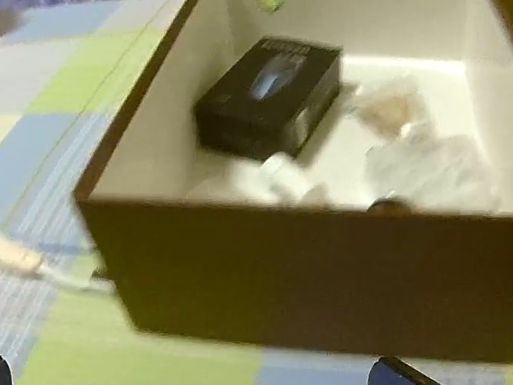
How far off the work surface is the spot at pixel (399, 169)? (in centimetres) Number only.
2.5
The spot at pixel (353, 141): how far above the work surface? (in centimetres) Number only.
0.0
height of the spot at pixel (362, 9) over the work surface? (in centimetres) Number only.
5.9
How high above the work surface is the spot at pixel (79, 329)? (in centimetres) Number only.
0.0
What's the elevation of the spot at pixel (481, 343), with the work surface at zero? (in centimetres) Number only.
2.4
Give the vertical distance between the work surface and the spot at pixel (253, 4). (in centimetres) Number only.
6.3
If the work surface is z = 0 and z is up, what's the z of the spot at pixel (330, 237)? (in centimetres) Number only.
10.3
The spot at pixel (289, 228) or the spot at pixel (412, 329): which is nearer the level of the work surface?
spot at pixel (412, 329)
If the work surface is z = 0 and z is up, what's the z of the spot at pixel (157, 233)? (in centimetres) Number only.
9.7
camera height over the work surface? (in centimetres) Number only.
28.5
